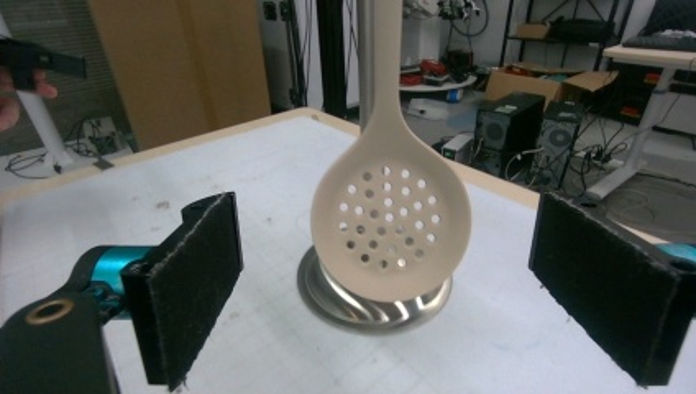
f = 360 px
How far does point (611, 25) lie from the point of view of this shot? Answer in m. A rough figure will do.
2.44 meters
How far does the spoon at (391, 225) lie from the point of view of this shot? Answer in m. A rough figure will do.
0.23 meters
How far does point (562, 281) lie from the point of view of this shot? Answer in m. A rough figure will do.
0.08 meters
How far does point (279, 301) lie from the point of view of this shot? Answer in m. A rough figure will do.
0.32 meters
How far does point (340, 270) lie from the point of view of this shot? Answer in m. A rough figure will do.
0.23 meters
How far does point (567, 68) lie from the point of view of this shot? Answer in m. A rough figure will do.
2.85 meters
